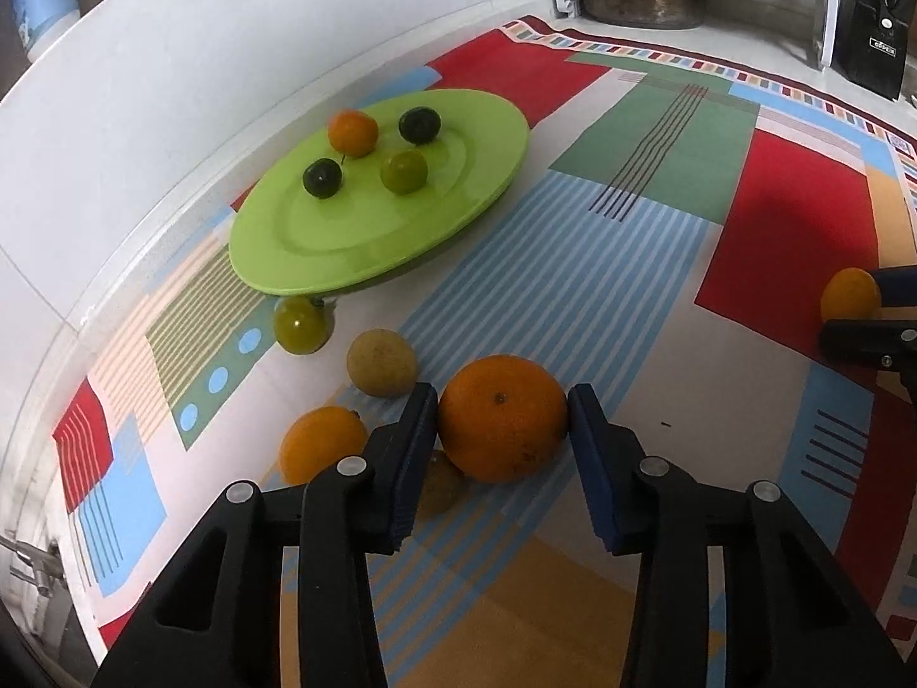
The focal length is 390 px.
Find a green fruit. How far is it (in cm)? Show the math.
Location: (403, 174)
Endpoints: (381, 180), (427, 165)
Size in pixels = √((427 - 381)² + (180 - 165)²) = 48 px
Actual size ≈ 2.9 cm
Depth = focal length · actual size / size in pixels = 390 · 2.9 / 48 = 23.6 cm
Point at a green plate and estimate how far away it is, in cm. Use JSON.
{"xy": [290, 243], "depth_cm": 22.1}
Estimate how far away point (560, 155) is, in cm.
23.6
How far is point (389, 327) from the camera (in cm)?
17.5
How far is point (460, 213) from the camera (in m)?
0.19
